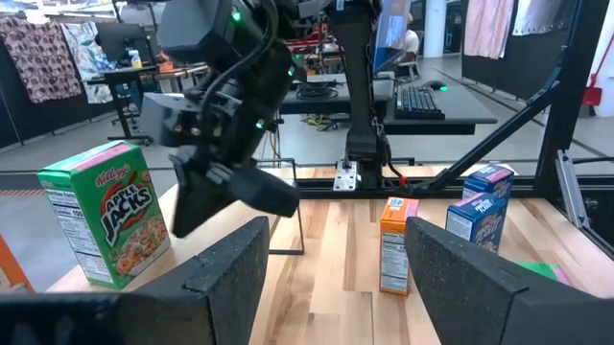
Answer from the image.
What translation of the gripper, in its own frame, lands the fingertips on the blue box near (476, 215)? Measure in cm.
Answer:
Right 20.5 cm, down 13.0 cm and forward 26.3 cm.
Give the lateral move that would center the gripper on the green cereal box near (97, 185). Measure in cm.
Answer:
Left 21.3 cm.
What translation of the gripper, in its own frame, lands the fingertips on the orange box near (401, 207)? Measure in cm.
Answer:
Right 11.6 cm, down 13.4 cm and forward 29.5 cm.
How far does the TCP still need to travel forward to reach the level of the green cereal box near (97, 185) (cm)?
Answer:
Around 17.5 cm.
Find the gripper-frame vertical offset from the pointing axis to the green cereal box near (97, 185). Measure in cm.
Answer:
Down 5.4 cm.
